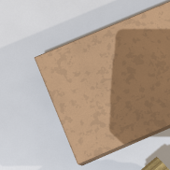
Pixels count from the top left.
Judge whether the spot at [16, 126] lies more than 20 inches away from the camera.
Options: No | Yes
No
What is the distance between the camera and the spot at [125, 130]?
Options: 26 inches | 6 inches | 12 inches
12 inches
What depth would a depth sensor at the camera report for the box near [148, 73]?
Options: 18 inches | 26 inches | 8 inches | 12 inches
12 inches
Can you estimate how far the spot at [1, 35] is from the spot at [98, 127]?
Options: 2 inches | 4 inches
4 inches
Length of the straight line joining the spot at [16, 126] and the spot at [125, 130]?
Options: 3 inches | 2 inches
3 inches
